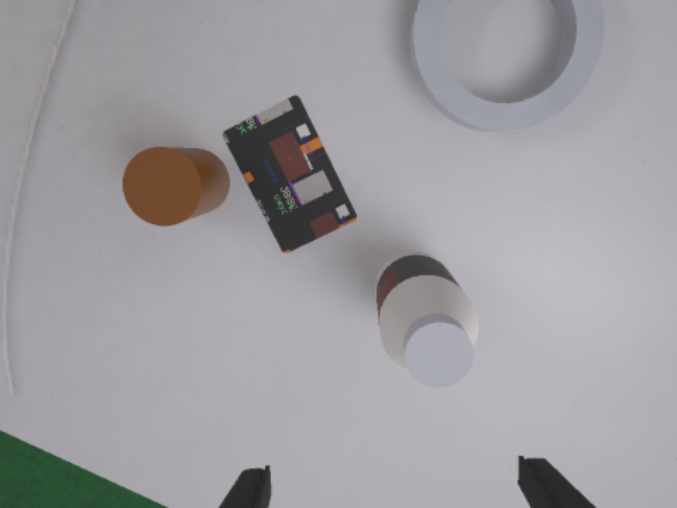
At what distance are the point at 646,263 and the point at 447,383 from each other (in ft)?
0.631

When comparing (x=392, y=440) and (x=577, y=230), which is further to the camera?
(x=392, y=440)

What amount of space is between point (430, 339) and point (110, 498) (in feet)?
3.761

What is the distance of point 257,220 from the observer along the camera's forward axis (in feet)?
1.140

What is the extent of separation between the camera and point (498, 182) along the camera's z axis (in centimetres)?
33.6

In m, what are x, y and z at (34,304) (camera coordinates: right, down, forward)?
(-0.201, 0.033, 0.364)

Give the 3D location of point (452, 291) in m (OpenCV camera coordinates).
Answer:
(0.056, 0.018, 0.260)

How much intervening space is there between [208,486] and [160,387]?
80mm

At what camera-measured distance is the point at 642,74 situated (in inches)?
12.60

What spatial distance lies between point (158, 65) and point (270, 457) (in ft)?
0.881

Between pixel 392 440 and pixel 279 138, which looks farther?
pixel 392 440

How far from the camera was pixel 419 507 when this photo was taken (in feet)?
1.244

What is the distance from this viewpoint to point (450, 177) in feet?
1.105

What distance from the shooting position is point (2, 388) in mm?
377

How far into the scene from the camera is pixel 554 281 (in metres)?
0.346

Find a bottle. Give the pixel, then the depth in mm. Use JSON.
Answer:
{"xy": [426, 319], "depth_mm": 236}

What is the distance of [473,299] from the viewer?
0.350 metres

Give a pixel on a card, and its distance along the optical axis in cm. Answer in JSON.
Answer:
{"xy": [289, 174], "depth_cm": 34.0}

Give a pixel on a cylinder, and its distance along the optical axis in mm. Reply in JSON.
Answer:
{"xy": [174, 184], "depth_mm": 284}
